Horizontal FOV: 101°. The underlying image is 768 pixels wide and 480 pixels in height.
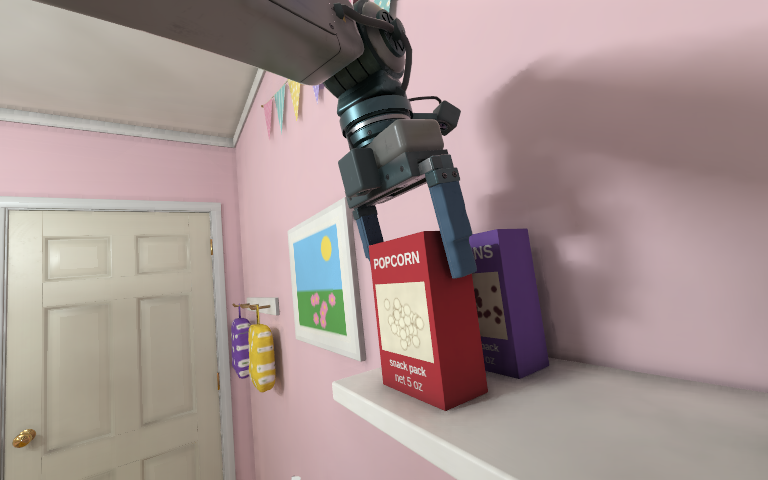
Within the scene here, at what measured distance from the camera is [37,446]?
4.410ft

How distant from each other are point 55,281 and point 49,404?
0.54 metres

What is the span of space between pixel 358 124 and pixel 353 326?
1.663ft

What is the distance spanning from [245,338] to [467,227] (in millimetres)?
1571

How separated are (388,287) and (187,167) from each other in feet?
6.34

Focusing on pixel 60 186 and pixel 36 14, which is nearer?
pixel 36 14

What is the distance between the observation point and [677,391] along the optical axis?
233 mm

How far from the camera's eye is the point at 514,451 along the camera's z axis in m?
0.18

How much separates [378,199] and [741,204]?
27.9 centimetres

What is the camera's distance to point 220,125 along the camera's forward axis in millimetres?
1788

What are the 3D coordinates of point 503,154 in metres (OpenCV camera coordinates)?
(0.145, -0.104, 0.385)

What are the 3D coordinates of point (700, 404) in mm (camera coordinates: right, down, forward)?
(211, 110, 211)

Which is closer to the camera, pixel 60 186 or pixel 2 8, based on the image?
pixel 2 8

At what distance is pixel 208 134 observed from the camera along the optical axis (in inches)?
73.80

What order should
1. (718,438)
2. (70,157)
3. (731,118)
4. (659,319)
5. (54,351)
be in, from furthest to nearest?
(70,157)
(54,351)
(659,319)
(731,118)
(718,438)

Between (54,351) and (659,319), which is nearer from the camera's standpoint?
(659,319)

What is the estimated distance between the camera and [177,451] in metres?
1.60

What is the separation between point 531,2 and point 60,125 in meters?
2.11

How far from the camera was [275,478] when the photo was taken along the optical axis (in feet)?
4.54

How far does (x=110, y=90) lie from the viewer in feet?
4.57

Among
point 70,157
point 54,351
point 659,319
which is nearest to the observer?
point 659,319

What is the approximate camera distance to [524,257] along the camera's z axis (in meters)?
0.32

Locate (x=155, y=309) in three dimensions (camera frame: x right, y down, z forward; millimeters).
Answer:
(-1180, 359, 1634)
